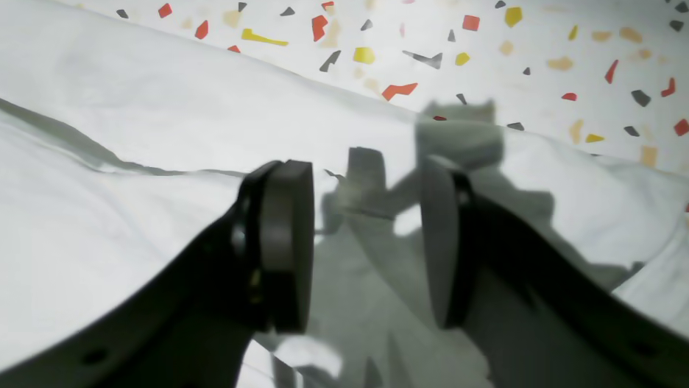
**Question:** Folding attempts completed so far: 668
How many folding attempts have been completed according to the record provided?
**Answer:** 668 attempts

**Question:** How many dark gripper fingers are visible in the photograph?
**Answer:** Two gripper fingers

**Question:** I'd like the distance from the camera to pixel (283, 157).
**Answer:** 0.229 m.

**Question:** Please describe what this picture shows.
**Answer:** Two dark, blurred gripper fingers are positioned above a creased white cloth lying on a white surface speckled with red, yellow and grey flecks.

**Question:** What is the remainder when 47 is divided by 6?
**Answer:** The remainder is 5.

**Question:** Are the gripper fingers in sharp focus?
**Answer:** No, the gripper fingers appear blurred.

